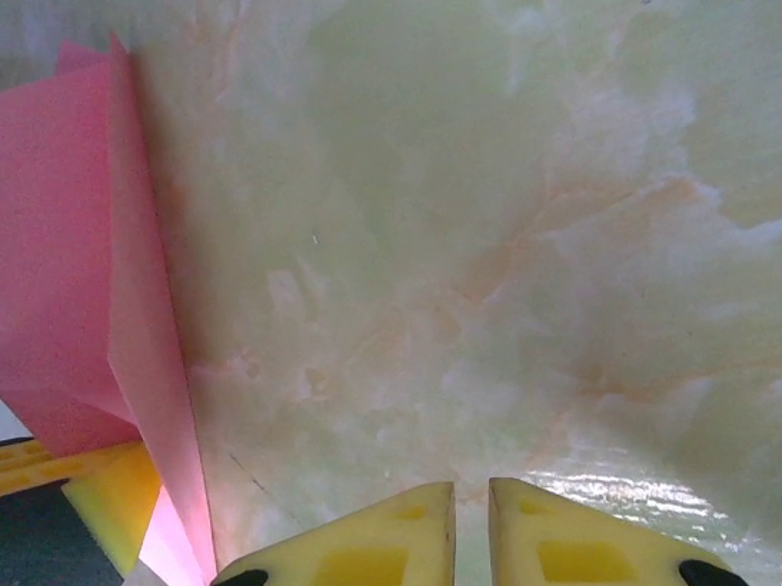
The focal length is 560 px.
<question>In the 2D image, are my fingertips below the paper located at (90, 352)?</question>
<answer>yes</answer>
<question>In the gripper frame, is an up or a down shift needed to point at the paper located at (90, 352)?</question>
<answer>down</answer>
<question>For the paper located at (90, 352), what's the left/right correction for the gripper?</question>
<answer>left 4.8in</answer>
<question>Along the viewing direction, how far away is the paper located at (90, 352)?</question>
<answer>7.1in</answer>
